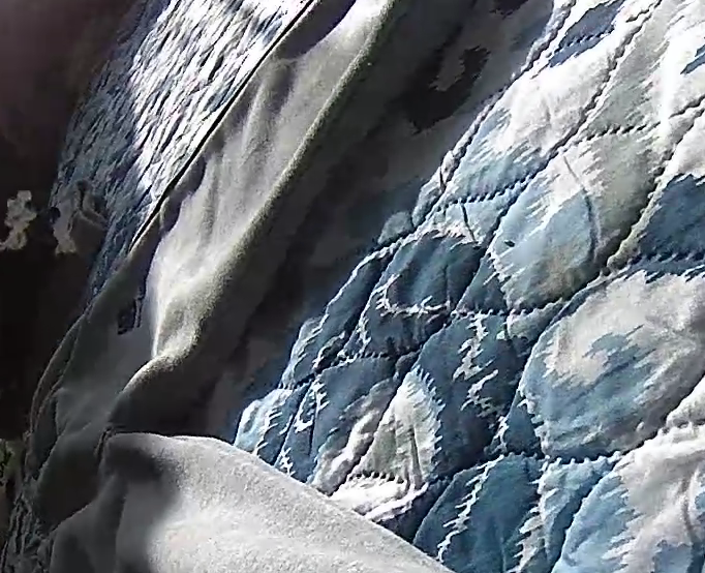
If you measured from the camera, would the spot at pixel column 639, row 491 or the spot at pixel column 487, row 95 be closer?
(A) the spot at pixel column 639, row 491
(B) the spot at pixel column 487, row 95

(A)

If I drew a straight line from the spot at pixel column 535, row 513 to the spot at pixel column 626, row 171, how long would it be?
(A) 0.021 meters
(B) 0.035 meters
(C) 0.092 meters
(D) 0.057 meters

(C)

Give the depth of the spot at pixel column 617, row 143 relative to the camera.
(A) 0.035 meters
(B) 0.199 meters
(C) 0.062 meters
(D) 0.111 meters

(B)

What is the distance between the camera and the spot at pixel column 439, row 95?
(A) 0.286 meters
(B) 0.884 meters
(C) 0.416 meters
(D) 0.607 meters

(A)

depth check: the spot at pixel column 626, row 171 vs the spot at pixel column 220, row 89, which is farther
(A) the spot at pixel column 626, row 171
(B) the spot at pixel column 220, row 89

(B)

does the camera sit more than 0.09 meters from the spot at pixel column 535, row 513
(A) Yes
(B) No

(A)

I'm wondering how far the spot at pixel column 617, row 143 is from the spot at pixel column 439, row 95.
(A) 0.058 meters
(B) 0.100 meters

(B)

